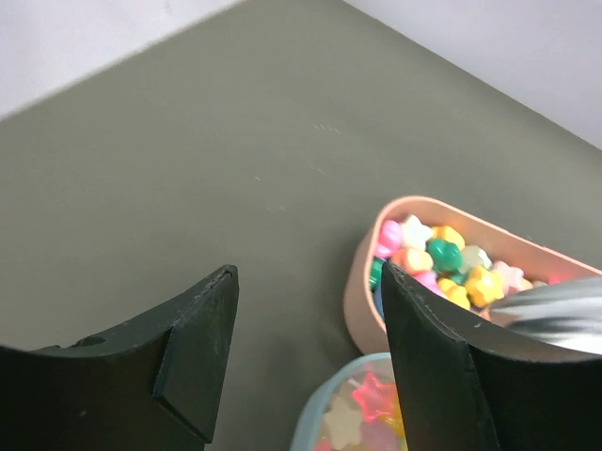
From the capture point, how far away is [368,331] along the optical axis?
0.592ft

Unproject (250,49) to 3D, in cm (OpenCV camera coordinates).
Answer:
(-5.0, -16.1, 33.3)

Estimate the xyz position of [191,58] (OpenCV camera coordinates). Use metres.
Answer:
(-0.096, -0.140, 0.306)

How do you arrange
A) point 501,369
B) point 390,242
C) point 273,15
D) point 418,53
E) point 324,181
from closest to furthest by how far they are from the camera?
point 501,369, point 390,242, point 324,181, point 273,15, point 418,53

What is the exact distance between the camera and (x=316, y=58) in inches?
13.81

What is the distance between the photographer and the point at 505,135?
0.36 metres

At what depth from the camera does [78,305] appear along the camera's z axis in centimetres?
18.2

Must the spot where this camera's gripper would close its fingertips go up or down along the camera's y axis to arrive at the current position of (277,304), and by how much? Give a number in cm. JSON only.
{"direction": "down", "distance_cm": 2.6}

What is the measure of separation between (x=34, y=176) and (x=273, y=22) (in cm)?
26.6

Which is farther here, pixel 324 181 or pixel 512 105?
pixel 512 105

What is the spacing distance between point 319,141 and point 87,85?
175 mm

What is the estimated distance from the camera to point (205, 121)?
0.27 meters

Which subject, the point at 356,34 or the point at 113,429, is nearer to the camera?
the point at 113,429

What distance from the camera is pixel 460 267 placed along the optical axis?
221mm

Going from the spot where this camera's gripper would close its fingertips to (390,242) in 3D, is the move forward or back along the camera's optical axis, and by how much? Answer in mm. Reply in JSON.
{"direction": "forward", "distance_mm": 57}

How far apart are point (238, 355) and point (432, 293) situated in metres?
0.12

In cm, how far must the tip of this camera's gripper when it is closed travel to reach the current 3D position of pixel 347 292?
6.0

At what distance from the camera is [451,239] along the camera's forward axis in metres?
0.22

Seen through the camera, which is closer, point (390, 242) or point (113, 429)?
point (113, 429)

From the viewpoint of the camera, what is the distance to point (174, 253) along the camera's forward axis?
0.691ft

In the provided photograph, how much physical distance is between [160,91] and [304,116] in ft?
0.37

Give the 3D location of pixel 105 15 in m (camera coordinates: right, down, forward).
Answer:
(-0.144, -0.152, 0.261)

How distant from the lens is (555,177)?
13.56 inches

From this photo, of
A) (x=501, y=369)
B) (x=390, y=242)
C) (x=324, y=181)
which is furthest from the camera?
(x=324, y=181)

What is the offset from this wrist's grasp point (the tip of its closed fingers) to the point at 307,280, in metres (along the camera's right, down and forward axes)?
(0.000, 0.014, 0.073)

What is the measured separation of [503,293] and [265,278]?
0.14 m

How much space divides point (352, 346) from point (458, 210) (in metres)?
0.10
